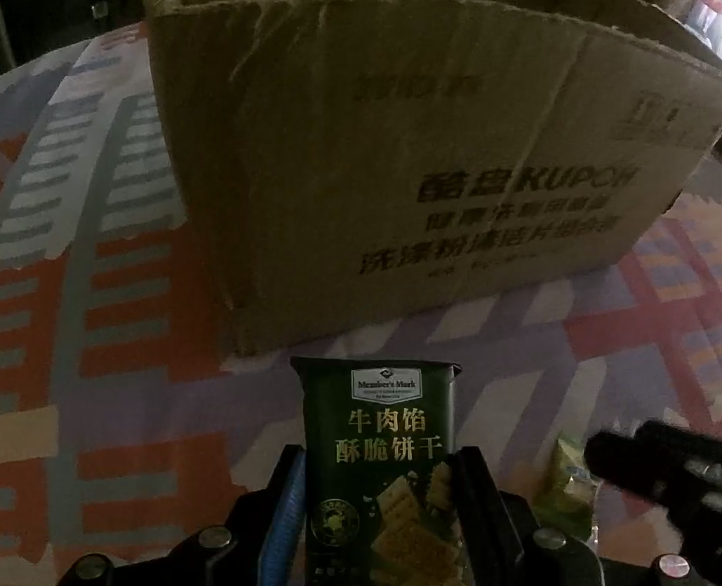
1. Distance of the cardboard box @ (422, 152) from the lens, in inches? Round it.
5 inches.
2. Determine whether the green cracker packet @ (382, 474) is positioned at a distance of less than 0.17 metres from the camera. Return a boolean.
True
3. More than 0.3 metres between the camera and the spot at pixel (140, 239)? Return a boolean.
False
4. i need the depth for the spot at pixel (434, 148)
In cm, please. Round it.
12 centimetres.
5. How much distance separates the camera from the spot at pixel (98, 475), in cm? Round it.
15 centimetres.
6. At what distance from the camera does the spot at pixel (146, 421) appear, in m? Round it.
0.17 metres.
